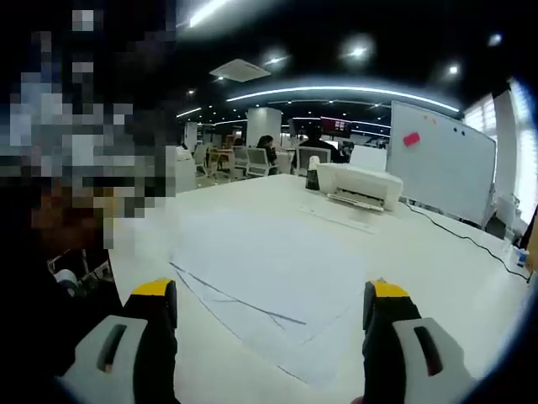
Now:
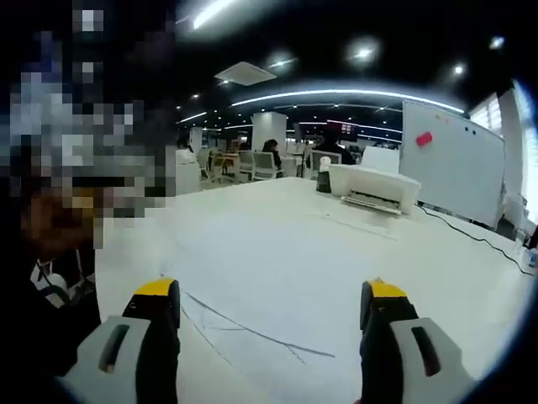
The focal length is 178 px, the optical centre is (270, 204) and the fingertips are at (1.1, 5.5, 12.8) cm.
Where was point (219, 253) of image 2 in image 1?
[217, 244]
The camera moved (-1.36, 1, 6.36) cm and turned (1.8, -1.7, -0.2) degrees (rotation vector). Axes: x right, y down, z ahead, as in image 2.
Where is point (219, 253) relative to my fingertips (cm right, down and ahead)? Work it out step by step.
Match in image 1: (217, 244)
Lens distortion: small
With the camera's turn undone = (217, 244) rotated by (-1.8, 1.7, 0.2) degrees = (222, 249)
Disparity in y = 249 - 253 = -4 px, too small to triangulate
Depth by eye ~ 30.9 cm
Right of the camera ~ -9.3 cm
Down from the camera ~ 9.1 cm
From the fingertips = (right, down, depth) - fingertips = (-9.3, 9.1, 30.9) - (1.1, 5.5, 12.8) = (-10.4, 3.6, 18.1) cm
Between the fingers? no
